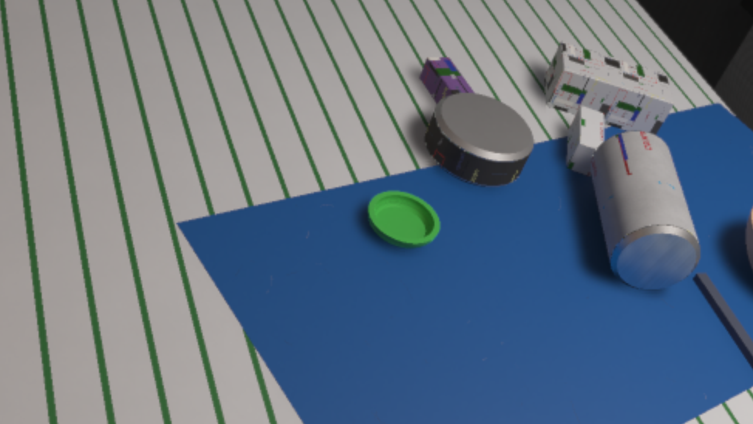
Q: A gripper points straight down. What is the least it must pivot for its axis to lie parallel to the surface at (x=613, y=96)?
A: roughly 0°
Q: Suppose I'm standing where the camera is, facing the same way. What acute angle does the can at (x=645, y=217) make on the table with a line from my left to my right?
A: roughly 88°
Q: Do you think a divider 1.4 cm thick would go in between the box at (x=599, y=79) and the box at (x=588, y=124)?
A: yep
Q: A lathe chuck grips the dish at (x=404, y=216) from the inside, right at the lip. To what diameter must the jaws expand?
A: roughly 4.5 cm
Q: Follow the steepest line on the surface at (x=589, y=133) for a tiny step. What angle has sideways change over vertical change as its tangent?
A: roughly 90°
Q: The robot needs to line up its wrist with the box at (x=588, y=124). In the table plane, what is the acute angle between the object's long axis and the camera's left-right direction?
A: roughly 79°
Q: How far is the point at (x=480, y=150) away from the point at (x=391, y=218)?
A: roughly 9.5 cm
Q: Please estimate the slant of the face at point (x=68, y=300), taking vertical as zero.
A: roughly 90°
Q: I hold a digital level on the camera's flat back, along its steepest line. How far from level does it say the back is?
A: roughly 50°
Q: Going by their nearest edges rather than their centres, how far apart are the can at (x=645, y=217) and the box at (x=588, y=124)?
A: roughly 0.8 cm
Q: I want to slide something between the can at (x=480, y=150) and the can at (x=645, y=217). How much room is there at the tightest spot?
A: roughly 5.2 cm
